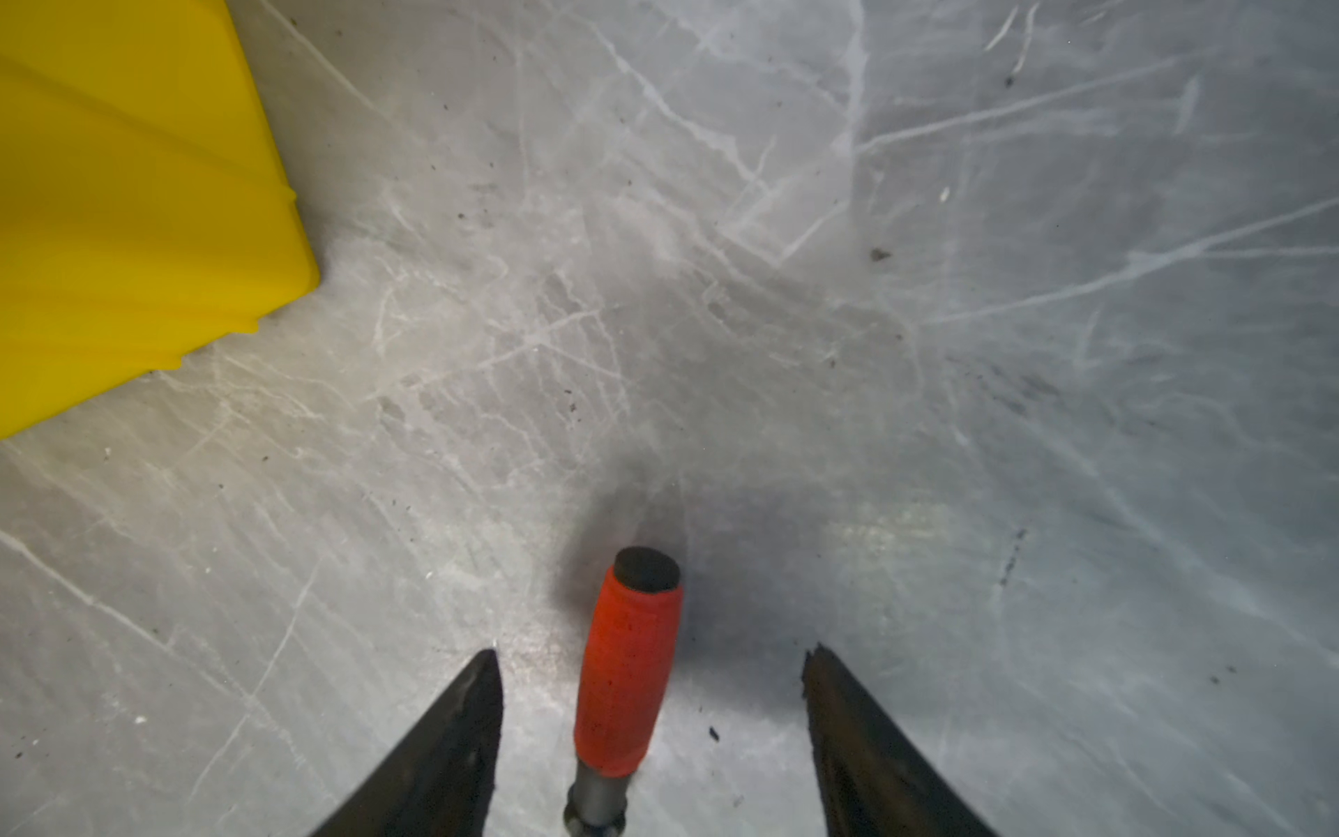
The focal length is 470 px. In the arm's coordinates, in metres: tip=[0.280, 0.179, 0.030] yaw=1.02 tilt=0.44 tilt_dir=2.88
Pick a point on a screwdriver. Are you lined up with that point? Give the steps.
Screwdriver: pixel (630, 688)
Going straight down, the gripper lands at: (651, 675)
Gap right in the picture ≈ -0.004 m
Gap up in the picture ≈ -0.001 m
Picture right, in the arm's axes = (cos(yaw), sin(yaw)) = (cos(1.02), sin(1.02)) = (0.523, 0.852)
Picture up, in the arm's axes = (-sin(yaw), cos(yaw)) = (-0.852, 0.523)
Move = gap right × picture right + gap up × picture up = -0.004 × (0.523, 0.852) + (-0.001) × (-0.852, 0.523) = (-0.001, -0.004) m
Target = tip + move = (0.280, 0.179) + (-0.001, -0.004) = (0.279, 0.175) m
Length of the move = √((-0.001)² + (-0.004)²) = 0.004 m
Lined up (within 0.02 m)? 0.004 < 0.02, so yes
